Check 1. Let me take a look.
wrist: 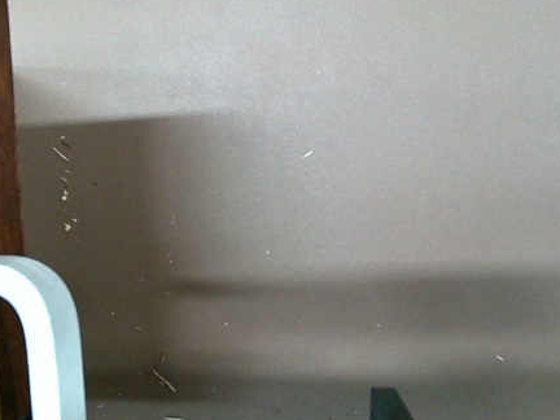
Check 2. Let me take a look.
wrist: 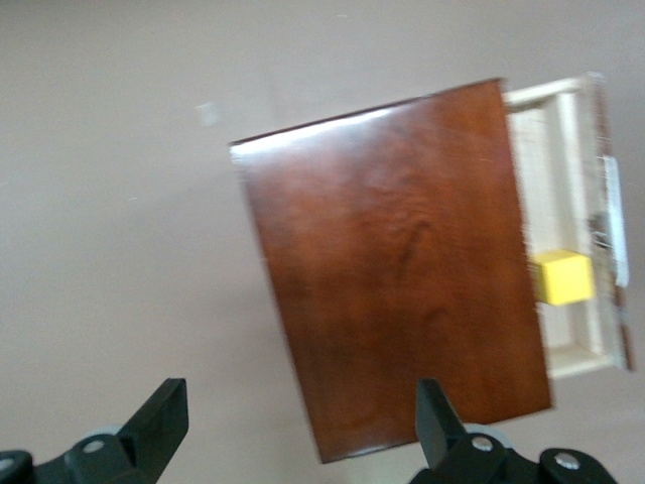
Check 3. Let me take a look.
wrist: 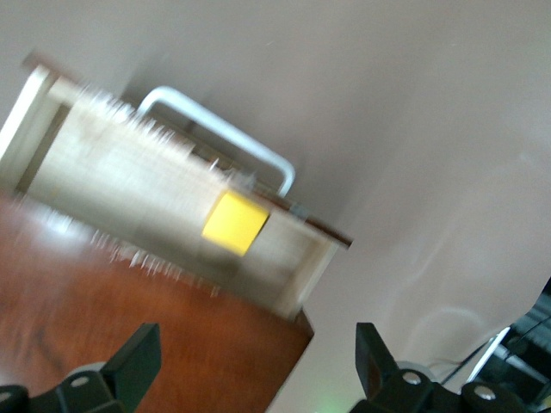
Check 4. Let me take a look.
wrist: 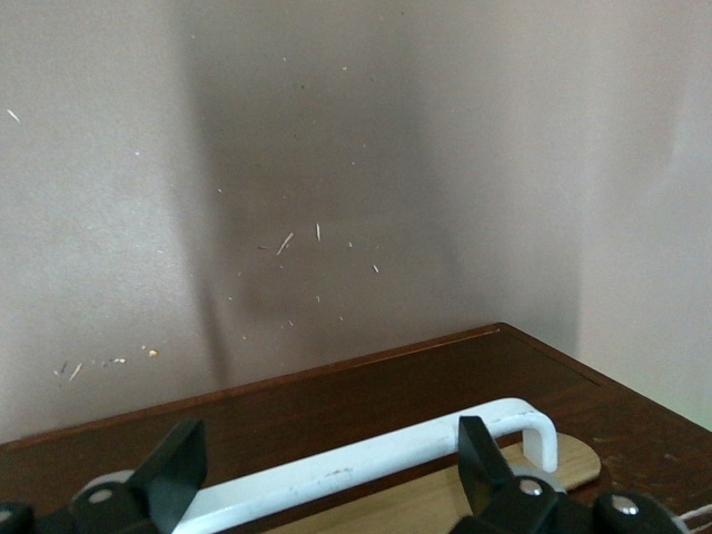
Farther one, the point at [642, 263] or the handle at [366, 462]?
point at [642, 263]
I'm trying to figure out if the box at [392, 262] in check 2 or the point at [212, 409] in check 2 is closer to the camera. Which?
box at [392, 262] in check 2
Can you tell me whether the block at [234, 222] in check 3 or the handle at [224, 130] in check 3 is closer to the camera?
block
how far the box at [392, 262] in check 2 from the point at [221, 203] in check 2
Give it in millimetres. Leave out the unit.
302
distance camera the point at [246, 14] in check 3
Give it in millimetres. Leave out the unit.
448
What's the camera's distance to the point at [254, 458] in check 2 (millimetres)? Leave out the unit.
640
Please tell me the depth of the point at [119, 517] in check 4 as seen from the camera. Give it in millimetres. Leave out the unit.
97
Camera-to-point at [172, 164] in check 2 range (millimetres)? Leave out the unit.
560
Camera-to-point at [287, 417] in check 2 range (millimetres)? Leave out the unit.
630
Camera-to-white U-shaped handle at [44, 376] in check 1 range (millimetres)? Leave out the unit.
115
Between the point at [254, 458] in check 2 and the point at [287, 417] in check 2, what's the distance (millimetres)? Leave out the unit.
92
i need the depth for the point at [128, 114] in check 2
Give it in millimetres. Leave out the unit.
547
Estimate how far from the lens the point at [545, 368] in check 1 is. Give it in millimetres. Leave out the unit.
256
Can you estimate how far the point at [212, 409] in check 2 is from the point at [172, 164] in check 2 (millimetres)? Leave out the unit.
387
